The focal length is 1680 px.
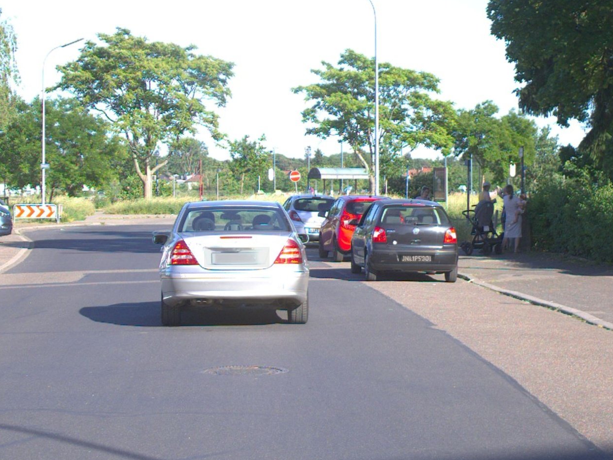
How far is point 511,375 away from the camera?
1411 centimetres

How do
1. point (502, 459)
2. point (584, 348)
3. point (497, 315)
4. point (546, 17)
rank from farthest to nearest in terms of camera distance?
point (546, 17)
point (497, 315)
point (584, 348)
point (502, 459)

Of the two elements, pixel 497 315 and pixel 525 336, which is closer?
pixel 525 336

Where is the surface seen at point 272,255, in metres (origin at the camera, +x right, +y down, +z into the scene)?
(-0.37, 0.26, 17.95)

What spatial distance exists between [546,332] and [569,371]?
14.4 ft

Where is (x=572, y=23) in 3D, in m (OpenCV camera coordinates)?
(5.46, -4.21, 34.46)

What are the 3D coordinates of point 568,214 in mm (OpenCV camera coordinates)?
(5787, -335, 37115)

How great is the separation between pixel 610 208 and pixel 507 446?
23815 millimetres

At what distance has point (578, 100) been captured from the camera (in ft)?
120

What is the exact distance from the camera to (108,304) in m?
23.3

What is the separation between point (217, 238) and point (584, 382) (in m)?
5.63

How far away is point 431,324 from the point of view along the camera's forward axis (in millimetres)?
19714

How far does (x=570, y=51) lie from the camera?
35263mm

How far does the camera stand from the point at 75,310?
22.2m

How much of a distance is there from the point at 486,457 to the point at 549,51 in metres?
26.7

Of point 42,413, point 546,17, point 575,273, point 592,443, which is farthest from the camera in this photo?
point 546,17

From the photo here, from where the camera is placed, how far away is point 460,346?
16.9m

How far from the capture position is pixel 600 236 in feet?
114

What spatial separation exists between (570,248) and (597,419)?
2666 cm

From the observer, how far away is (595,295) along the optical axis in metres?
25.8

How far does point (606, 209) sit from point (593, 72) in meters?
4.01

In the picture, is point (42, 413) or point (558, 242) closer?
point (42, 413)

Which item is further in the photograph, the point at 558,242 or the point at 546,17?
the point at 558,242
